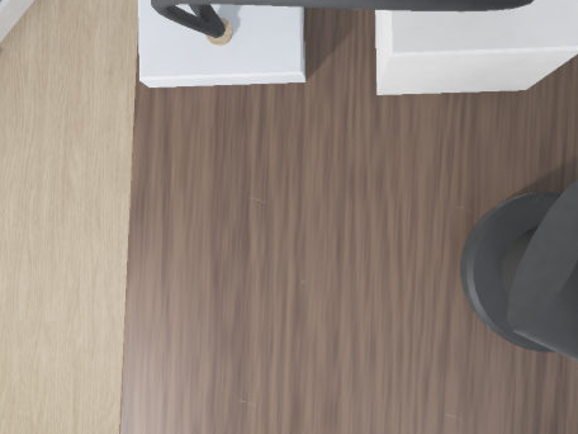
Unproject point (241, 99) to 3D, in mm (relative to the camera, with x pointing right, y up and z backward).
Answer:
(-38, 94, -548)

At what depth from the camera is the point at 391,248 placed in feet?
1.768

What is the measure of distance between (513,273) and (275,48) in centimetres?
23.6

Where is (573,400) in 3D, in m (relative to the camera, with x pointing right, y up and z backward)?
(0.219, -0.141, -0.528)

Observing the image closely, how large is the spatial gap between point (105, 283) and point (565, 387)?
1100mm

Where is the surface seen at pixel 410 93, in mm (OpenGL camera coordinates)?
(94, 96, -534)

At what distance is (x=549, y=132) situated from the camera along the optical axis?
531mm

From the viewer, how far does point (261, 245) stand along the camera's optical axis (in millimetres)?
546

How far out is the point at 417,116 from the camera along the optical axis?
0.538 metres

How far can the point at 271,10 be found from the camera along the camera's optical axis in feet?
1.689

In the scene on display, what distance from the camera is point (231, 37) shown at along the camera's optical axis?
1.690ft

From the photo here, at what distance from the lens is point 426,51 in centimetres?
41.1

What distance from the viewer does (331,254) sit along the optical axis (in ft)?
1.779

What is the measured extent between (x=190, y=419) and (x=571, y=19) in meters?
0.398

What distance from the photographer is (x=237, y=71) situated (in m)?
0.516
